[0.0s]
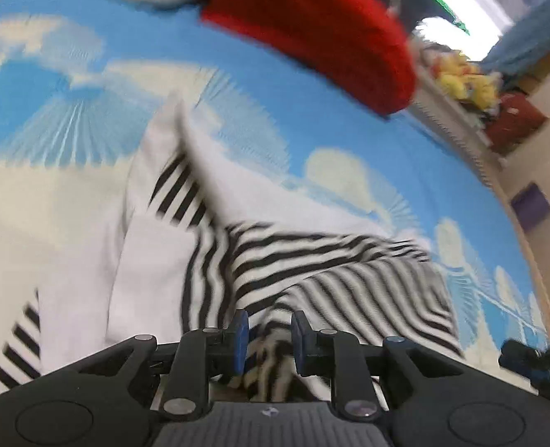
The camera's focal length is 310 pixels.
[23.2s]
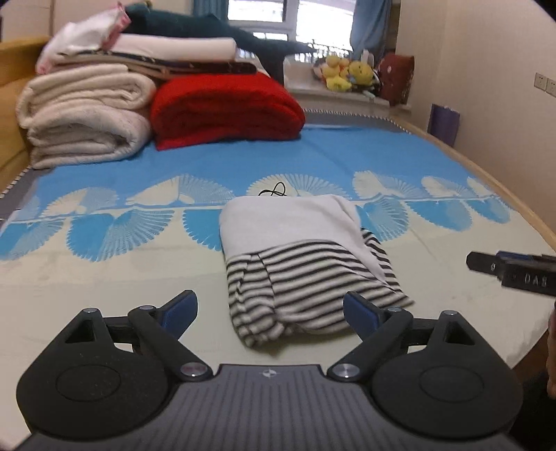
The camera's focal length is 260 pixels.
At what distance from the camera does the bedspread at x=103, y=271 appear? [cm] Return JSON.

{"result_cm": 40.4}

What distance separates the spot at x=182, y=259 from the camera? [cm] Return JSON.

{"result_cm": 44.9}

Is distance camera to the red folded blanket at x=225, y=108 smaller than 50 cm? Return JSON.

{"result": false}

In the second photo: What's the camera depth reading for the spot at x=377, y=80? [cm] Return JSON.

{"result_cm": 142.2}

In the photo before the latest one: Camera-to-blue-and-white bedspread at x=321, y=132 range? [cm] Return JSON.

{"result_cm": 51.8}

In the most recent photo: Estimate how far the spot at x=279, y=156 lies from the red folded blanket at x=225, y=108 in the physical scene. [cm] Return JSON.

{"result_cm": 25.7}

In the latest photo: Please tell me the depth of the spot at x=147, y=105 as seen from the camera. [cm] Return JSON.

{"result_cm": 79.6}

